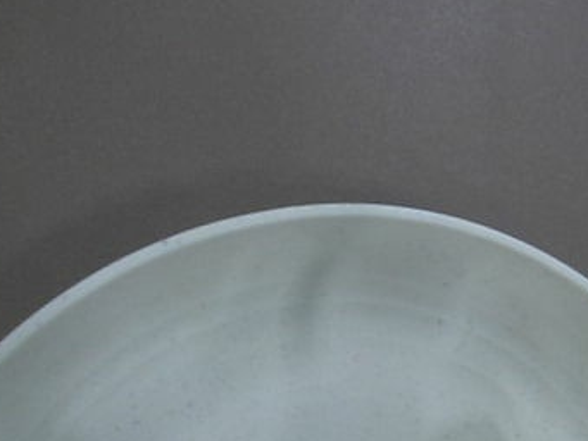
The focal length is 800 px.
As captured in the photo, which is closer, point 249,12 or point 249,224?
point 249,224

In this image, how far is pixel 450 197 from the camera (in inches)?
8.22

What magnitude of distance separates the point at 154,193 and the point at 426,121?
0.238 ft

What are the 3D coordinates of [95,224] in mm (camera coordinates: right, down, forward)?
(-45, 1, 193)

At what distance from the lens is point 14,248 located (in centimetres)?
18.9

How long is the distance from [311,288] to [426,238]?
0.029m

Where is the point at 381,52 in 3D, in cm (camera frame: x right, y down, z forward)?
(2.3, -4.4, 21.5)

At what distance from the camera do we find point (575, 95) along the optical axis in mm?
222

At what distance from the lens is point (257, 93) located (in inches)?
8.13

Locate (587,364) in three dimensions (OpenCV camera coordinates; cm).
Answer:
(7.1, 3.5, 18.7)

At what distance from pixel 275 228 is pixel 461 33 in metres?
0.086

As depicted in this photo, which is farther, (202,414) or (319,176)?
(319,176)

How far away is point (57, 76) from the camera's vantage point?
200 mm

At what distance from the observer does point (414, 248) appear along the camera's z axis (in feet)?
0.599

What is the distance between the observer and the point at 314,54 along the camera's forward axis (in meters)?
0.212

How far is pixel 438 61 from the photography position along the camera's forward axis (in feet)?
0.713

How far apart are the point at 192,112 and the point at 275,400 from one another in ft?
0.239

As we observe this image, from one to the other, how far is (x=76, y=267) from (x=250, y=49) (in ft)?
0.227

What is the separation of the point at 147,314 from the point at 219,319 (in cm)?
1.6

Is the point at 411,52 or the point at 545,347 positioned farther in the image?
the point at 411,52

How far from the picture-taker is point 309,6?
21.4 centimetres
